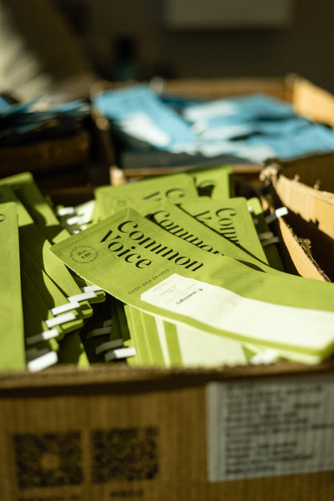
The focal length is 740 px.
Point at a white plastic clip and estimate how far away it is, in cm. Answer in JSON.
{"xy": [42, 336], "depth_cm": 70.4}
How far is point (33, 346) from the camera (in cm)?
69.7
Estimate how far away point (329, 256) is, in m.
0.863
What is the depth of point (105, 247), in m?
0.826
